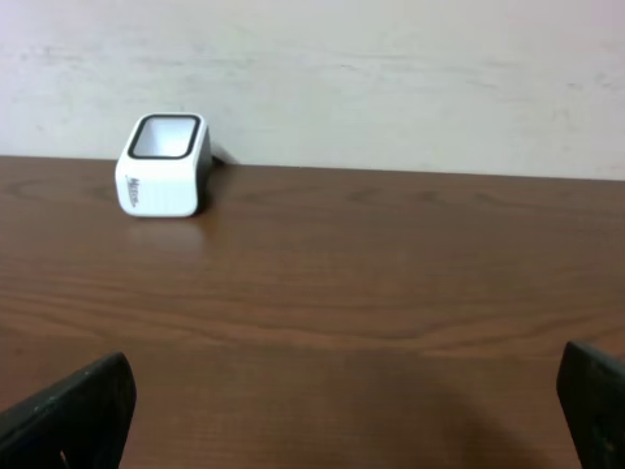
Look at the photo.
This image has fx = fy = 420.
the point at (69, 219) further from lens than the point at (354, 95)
No

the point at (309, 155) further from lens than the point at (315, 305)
Yes

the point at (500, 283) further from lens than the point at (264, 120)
No

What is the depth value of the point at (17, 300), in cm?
37.4 centimetres

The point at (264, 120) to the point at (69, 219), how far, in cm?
27.4 centimetres

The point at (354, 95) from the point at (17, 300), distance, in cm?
44.0 centimetres

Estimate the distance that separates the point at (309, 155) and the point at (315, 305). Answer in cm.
31.1 centimetres

